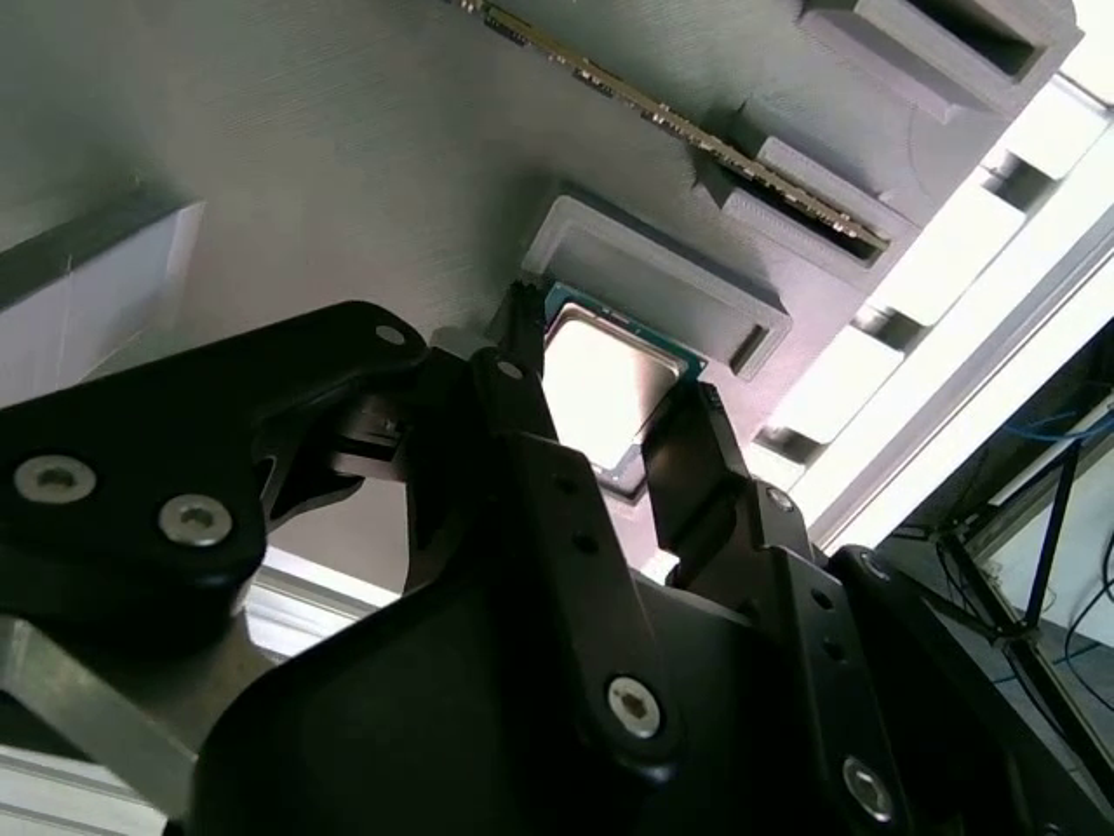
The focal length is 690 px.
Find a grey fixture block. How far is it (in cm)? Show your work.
Pixel: (589, 244)
Opposite edges: (542, 225), (777, 342)
Span in the image = √((777 − 542)² + (342 − 225)²) = 263 px
True span ≈ 5.7 cm
Depth = focal length × true span / span in the image = 690 × 5.7 / 263 = 15.0 cm
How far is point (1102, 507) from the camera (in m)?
1.086
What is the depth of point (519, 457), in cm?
8.9
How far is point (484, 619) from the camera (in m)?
0.073
